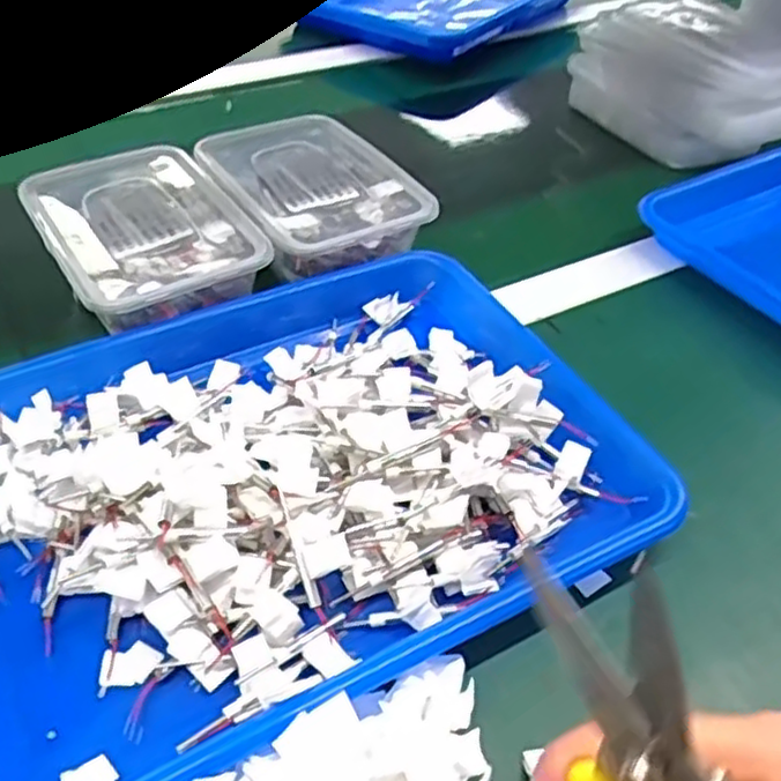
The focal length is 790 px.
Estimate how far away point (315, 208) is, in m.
0.530
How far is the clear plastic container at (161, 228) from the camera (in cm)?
51.1
